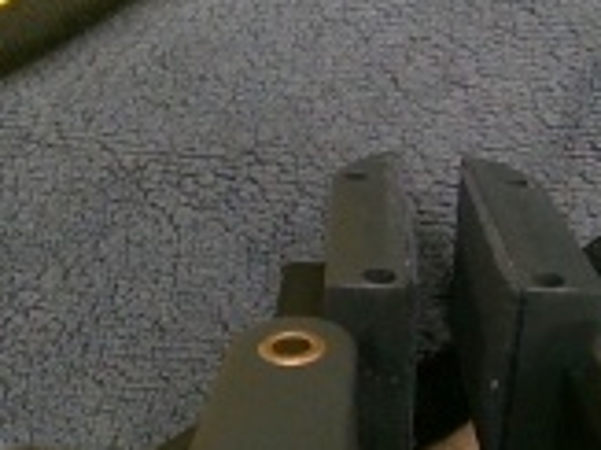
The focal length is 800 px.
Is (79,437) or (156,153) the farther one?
(156,153)

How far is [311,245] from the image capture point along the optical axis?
112 mm

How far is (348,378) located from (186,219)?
0.054 metres

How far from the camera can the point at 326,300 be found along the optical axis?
7.7 cm

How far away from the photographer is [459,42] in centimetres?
13.4

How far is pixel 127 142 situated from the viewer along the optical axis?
0.124 metres

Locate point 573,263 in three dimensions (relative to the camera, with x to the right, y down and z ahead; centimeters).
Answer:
(2.7, 0.4, 7.7)

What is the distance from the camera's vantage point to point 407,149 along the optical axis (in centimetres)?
12.2

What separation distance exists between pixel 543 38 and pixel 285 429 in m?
0.095

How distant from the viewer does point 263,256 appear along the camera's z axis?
11.1 cm

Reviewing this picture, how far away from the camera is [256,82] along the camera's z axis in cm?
13.0

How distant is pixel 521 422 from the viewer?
7.7 centimetres

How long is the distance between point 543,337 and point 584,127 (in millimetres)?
57

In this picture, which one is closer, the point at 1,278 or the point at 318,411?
the point at 318,411

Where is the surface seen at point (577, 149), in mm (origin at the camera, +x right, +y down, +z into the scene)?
(42, -11, 118)

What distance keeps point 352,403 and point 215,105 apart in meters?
0.074

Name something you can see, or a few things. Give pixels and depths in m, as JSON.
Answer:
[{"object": "grey cloth", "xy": [138, 127], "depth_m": 0.125}]
